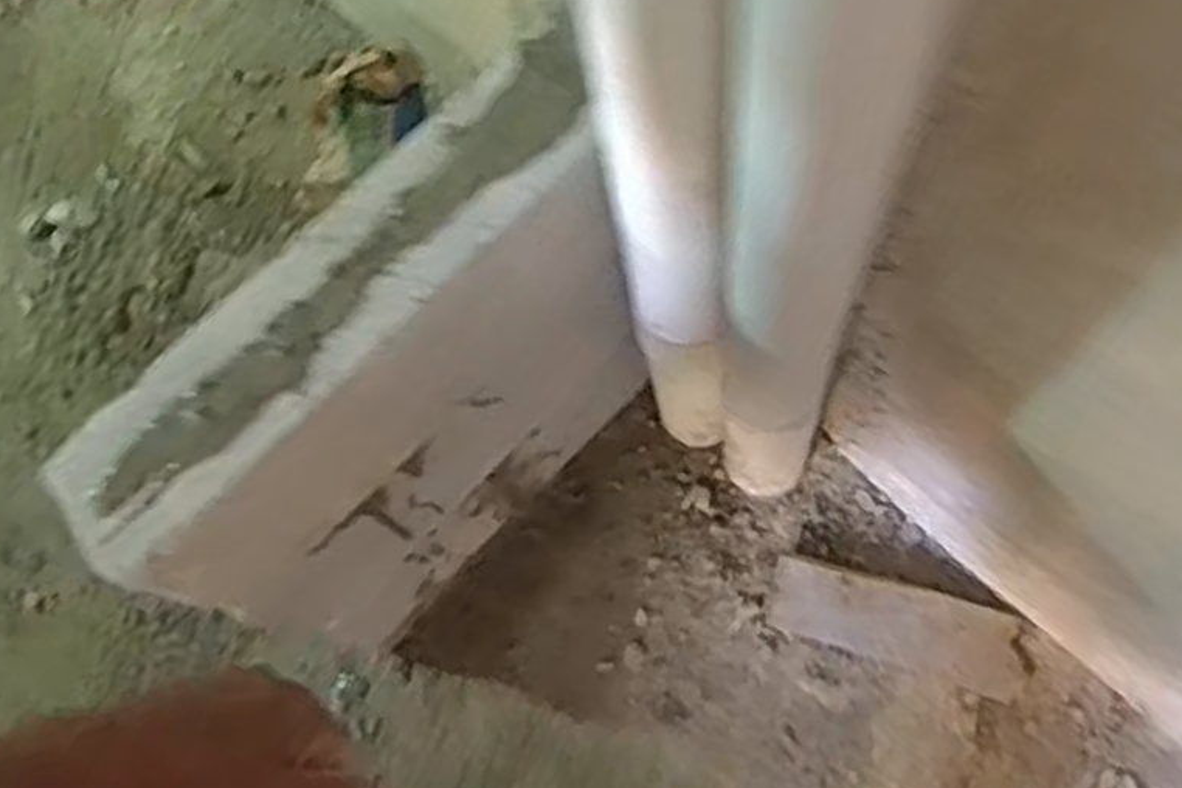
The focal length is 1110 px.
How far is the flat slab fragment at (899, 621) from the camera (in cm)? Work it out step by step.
Endpoints: (773, 584), (1030, 666)
Real size ≈ 28.7 cm
Size in pixels = sqrt((1030 - 773)^2 + (666 - 584)^2) = 270 px
Depth = focal length * real size / size in pixels = 1110 * 28.7 / 270 = 118.0 cm
